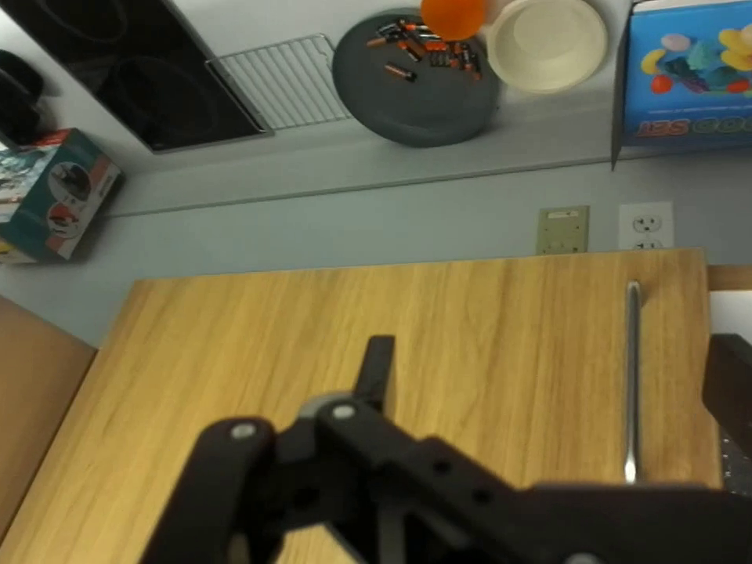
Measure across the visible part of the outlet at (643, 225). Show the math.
Physical size ≈ 6.7 cm
Edge pixels: (619, 227), (673, 224)
Apparent size = sqrt((673 - 619)^2 + (227 - 224)^2) = 54 px
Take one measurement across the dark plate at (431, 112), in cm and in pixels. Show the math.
Physical size ≈ 25.6 cm
Edge pixels: (337, 47), (492, 116)
Apparent size = sqrt((492 - 337)^2 + (116 - 47)^2) = 170 px
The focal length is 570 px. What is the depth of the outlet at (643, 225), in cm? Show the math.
Distance from the camera = focal length * physical size / apparent size = 570 * 6.7 / 54 = 70.7 cm
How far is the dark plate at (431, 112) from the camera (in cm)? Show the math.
Distance from the camera = focal length * physical size / apparent size = 570 * 25.6 / 170 = 85.8 cm
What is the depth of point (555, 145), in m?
0.873
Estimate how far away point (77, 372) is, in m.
0.466
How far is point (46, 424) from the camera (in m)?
0.450
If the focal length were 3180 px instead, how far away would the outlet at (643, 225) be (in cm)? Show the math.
Distance from the camera = focal length * physical size / apparent size = 3180 * 6.7 / 54 = 394.6 cm
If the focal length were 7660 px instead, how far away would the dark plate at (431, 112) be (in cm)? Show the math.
Distance from the camera = focal length * physical size / apparent size = 7660 * 25.6 / 170 = 1153.5 cm
